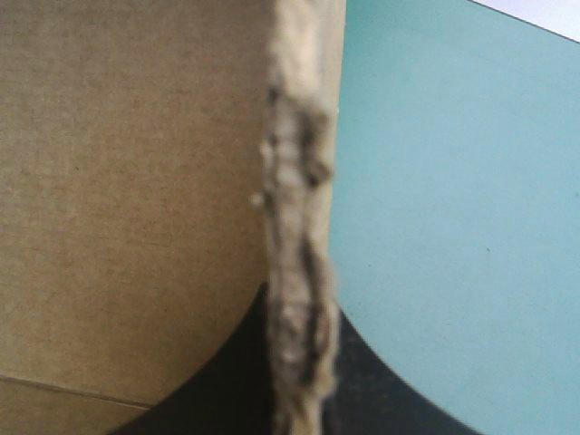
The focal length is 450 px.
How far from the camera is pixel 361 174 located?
362 millimetres

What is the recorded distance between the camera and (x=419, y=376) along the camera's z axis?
1.056 ft

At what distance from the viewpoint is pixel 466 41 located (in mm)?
395

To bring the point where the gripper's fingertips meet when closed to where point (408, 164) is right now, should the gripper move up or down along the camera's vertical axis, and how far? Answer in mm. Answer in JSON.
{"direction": "up", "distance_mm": 58}

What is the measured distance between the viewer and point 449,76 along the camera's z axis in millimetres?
386

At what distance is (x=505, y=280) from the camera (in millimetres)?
339

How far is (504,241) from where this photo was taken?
0.347 m

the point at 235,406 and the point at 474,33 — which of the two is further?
the point at 474,33

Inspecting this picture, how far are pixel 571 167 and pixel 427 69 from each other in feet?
0.459

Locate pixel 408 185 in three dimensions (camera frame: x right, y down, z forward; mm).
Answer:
(95, -9, 359)

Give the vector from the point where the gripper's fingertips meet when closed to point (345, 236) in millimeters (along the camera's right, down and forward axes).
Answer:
(43, -1, 225)

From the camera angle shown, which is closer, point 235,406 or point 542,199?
point 235,406

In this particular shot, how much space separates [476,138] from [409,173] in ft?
0.211

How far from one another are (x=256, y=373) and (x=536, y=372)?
1.051 ft

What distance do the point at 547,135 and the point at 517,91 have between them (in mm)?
45

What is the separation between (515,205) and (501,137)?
0.058 m

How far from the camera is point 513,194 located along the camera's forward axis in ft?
1.171

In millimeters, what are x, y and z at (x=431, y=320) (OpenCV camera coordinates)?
(105, 91, 331)

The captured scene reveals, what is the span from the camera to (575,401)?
1.039 ft

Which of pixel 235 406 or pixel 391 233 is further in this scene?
pixel 391 233

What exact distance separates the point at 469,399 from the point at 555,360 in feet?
0.229

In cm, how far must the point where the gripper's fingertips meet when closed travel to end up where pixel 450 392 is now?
25.0

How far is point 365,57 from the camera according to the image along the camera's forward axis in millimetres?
392

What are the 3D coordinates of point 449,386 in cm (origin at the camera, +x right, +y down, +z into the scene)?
(11.3, 13.5, 32.0)

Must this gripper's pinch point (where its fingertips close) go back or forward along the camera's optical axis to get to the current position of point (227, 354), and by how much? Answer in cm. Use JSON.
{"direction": "back", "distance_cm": 4.0}
